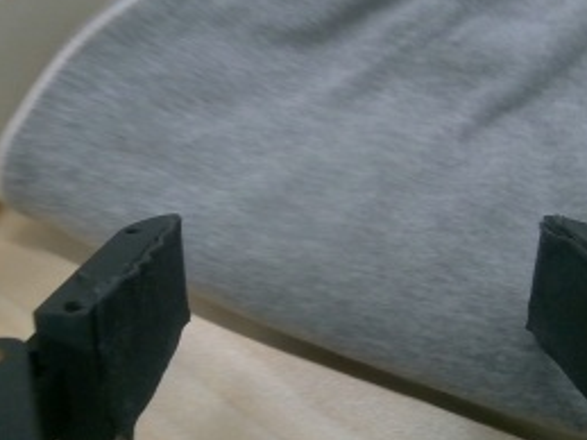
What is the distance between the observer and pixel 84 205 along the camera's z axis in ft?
0.432

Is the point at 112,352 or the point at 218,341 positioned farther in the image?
the point at 218,341

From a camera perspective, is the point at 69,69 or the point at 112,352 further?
the point at 69,69

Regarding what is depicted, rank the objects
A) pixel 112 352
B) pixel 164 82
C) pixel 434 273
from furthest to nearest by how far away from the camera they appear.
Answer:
pixel 164 82 → pixel 434 273 → pixel 112 352

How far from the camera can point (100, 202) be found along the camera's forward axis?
0.431 ft

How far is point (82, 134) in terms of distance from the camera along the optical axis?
13.4 centimetres

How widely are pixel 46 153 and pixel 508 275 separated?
0.122m

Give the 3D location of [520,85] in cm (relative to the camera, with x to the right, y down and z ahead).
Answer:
(7.0, -4.2, 14.8)

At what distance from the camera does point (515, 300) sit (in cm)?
11.0

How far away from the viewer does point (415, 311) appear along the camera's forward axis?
114 millimetres

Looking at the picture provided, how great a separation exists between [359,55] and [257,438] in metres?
0.116

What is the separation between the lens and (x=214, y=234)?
0.125 m

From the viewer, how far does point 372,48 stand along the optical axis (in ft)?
0.520

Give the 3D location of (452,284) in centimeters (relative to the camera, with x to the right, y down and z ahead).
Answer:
(3.8, 1.5, 11.6)

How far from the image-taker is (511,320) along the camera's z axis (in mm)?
107

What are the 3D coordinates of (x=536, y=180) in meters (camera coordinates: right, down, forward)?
(0.066, -0.011, 0.132)

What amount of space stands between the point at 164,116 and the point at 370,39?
0.071 meters

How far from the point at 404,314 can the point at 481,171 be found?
48 millimetres

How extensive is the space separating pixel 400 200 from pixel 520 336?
0.046 m

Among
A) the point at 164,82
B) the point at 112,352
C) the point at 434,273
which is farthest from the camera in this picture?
the point at 164,82

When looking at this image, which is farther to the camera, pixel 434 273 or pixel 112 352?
pixel 434 273

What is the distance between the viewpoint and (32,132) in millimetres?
132

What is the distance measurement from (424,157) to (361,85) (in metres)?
0.033
